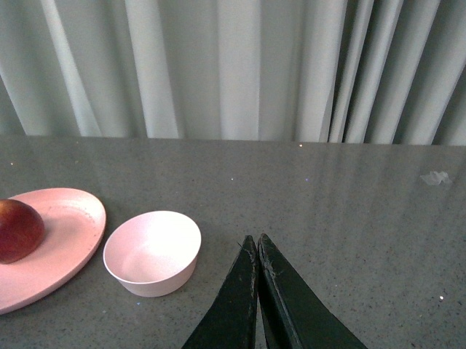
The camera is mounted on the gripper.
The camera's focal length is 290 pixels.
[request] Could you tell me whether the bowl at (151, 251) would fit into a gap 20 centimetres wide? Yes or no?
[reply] yes
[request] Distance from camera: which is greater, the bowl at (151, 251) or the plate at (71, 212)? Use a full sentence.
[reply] Between the bowl at (151, 251) and the plate at (71, 212), the object deeper in the scene is the plate.
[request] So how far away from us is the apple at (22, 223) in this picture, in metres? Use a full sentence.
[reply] Seen from the camera, the apple at (22, 223) lies at a depth of 0.386 metres.
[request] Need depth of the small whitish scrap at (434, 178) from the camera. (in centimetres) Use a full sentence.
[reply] The small whitish scrap at (434, 178) lies at roughly 57.0 centimetres from the camera.
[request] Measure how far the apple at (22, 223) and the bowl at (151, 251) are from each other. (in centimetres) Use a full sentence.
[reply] A straight line from the apple at (22, 223) to the bowl at (151, 251) would be 17.4 centimetres long.
